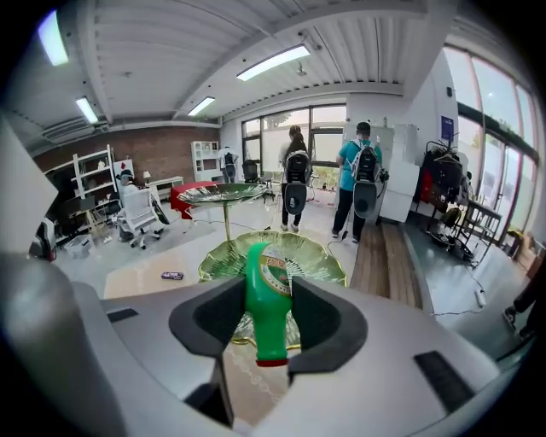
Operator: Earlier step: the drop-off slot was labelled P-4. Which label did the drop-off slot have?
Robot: The drop-off slot was labelled P-4.
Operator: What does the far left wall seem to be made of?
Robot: It seems to be made of brown brick.
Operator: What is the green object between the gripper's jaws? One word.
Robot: Bottle
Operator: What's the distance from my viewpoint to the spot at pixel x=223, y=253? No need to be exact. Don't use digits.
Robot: Twenty centimetres.
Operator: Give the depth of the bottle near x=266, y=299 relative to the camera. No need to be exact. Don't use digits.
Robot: Eight centimetres.
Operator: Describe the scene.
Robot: A gripper is in the foreground of a bright indoor workspace, with a tiered leaf-like tray on the table ahead. Several people stand or sit further back, two of them wearing backpack-like gear. There are shelves, a white office chair, large windows and ceiling lights around the room.
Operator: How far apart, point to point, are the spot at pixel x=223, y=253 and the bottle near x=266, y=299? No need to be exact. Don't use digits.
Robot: Thirteen centimetres.
